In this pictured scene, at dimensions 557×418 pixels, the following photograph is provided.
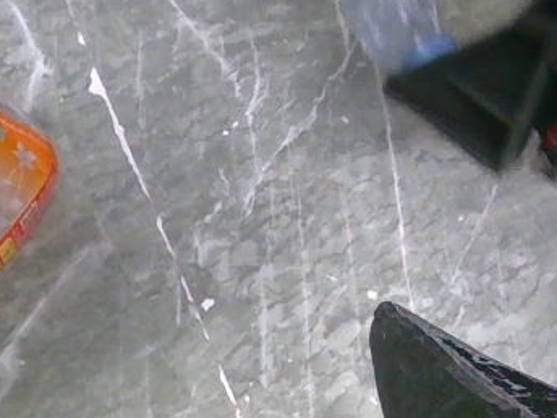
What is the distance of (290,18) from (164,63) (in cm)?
11.3

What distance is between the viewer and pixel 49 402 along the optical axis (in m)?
0.368

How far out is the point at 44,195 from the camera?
0.370 metres

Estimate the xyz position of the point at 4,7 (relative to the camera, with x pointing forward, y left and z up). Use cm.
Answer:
(45.7, 18.6, 13.6)

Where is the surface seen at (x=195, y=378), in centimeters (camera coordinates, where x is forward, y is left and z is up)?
(40.2, 4.9, -9.9)

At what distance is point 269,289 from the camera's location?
1.451ft

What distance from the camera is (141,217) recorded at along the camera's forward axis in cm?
43.1

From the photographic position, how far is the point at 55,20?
46.7 cm

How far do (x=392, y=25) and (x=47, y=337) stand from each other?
24.9 cm

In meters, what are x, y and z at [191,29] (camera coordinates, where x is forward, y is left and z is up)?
(0.502, 0.064, 0.128)

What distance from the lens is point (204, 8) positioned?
0.514 m

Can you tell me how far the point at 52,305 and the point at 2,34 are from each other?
0.618 feet

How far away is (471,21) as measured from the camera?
1.983 feet

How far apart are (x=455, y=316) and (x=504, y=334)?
0.122 ft

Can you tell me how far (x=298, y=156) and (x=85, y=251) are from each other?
16.5 cm

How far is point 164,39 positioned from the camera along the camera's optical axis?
492mm

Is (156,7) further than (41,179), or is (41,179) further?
(156,7)

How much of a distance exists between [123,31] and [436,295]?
280 millimetres

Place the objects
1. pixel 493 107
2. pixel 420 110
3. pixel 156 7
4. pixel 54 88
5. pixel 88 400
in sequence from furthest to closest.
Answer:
pixel 156 7
pixel 54 88
pixel 88 400
pixel 420 110
pixel 493 107

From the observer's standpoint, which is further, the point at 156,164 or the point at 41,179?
the point at 156,164

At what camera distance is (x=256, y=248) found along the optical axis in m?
0.451

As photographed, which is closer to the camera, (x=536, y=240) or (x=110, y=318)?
(x=110, y=318)

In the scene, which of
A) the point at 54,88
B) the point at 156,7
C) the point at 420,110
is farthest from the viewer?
the point at 156,7
